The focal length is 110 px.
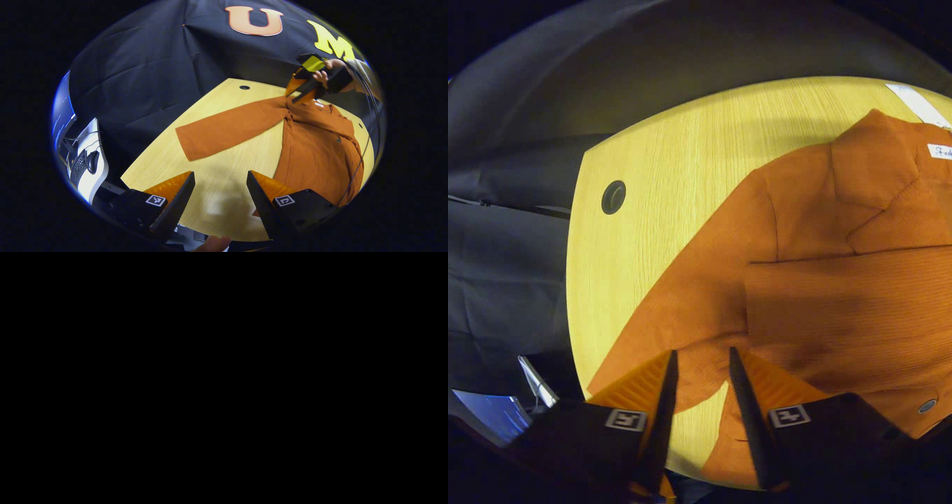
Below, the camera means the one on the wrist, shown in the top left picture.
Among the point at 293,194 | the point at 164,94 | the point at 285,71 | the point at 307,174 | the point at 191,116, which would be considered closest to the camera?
the point at 293,194

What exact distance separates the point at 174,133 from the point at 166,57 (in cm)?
50.8

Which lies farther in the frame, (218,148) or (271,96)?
(271,96)

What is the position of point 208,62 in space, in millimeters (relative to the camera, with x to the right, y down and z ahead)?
(-86, -448, 549)

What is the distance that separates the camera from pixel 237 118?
0.323 metres

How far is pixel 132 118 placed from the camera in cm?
52.2

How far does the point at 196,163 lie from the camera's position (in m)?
0.215

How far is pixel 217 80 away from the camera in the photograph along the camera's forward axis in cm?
64.9

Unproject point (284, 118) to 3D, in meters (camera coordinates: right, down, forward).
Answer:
(0.203, -0.038, 0.330)

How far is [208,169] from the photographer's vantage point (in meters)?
0.207

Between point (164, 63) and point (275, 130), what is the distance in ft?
2.083

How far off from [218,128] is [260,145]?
11.9 centimetres

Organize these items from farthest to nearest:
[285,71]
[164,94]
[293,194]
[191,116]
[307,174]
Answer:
[164,94]
[285,71]
[191,116]
[307,174]
[293,194]

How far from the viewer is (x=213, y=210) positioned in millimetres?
143

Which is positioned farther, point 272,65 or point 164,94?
point 164,94

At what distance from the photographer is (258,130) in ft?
0.952

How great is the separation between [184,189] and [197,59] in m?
0.699

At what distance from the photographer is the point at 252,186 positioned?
0.112 meters

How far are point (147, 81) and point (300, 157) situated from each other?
0.737m

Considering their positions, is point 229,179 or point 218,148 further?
point 218,148

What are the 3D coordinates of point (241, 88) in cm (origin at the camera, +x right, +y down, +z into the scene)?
(8.7, -22.1, 50.5)

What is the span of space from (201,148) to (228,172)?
85mm

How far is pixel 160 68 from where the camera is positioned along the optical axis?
0.450m
